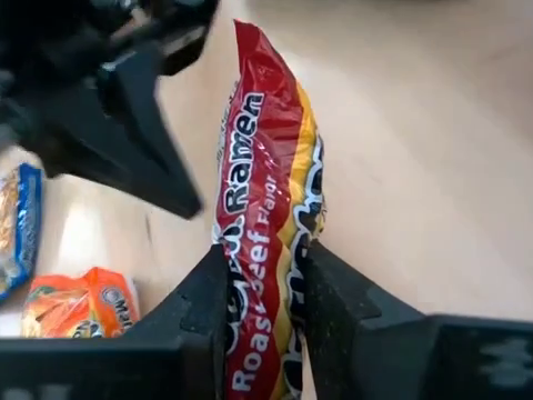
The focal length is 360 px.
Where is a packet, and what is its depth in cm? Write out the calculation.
Position in the image: (270, 211)
Edge pixels: (216, 209), (323, 215)
Size in the image = sqrt((323 - 216)^2 + (215 - 209)^2) = 107 px
True size ≈ 2.8 cm
Depth = focal length * true size / size in the image = 360 * 2.8 / 107 = 9.4 cm
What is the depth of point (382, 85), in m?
0.245
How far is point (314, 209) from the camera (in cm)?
9.5
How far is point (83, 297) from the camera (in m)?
0.249
